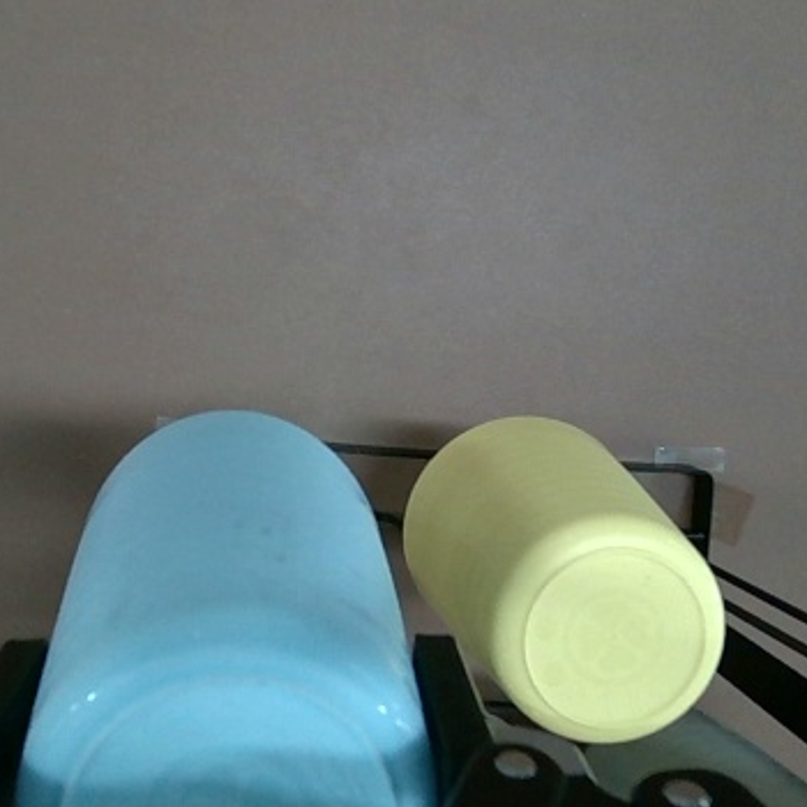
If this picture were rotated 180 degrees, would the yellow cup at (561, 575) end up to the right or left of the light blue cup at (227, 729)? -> left
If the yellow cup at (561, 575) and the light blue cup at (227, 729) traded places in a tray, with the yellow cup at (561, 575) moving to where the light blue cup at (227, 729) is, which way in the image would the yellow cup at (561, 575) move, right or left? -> left
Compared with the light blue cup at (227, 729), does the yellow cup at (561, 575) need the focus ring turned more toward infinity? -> yes
